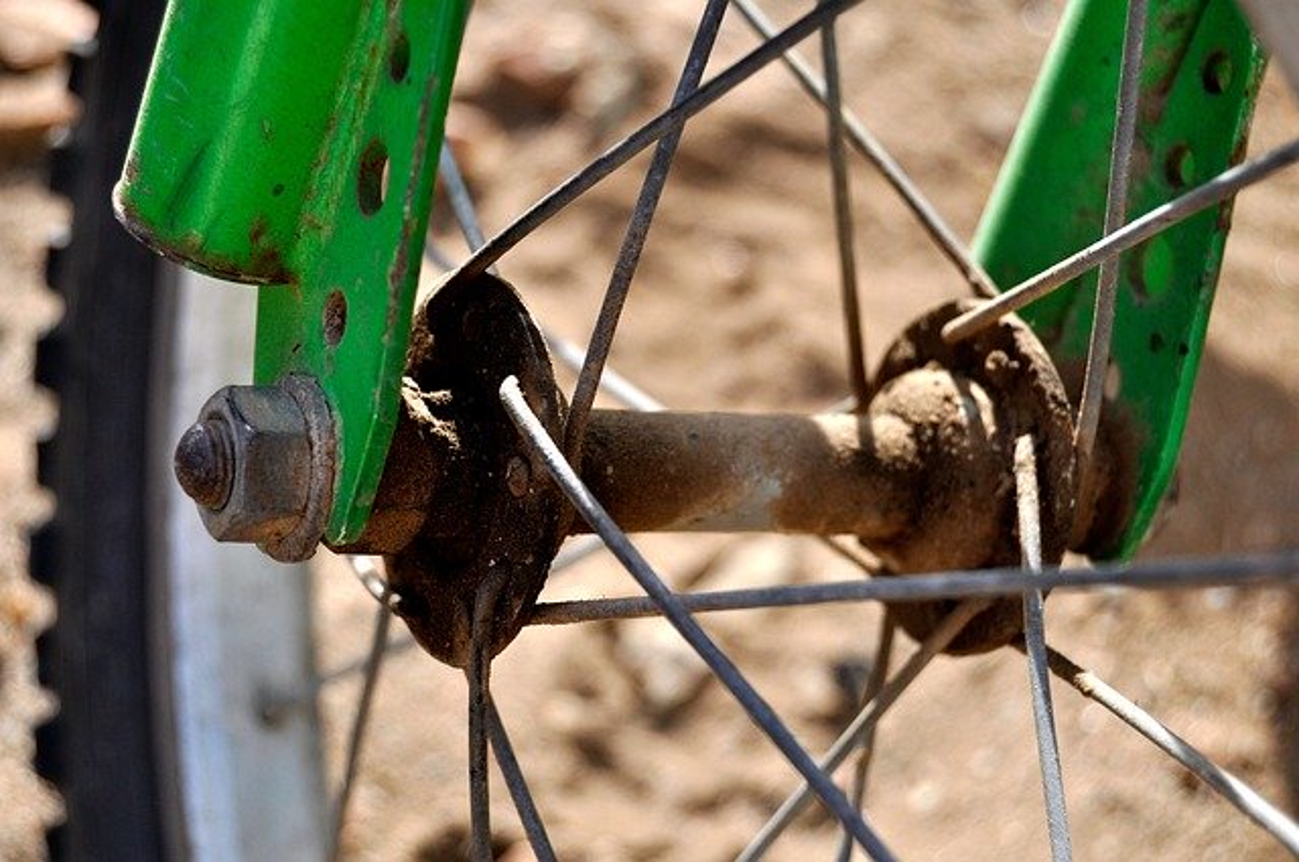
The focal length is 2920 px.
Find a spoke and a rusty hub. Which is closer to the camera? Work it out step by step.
Spoke: pixel (845, 224), depth: about 33.7 cm
Rusty hub: pixel (705, 465), depth: about 29.1 cm
Depths: 29.1 < 33.7
Closer: rusty hub
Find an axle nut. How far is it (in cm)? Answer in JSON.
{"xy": [262, 467], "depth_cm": 26.6}
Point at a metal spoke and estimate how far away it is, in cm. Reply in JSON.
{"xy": [459, 199], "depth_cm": 32.9}
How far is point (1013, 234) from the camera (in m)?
0.320
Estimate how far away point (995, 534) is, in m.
0.296
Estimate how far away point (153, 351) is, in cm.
38.8
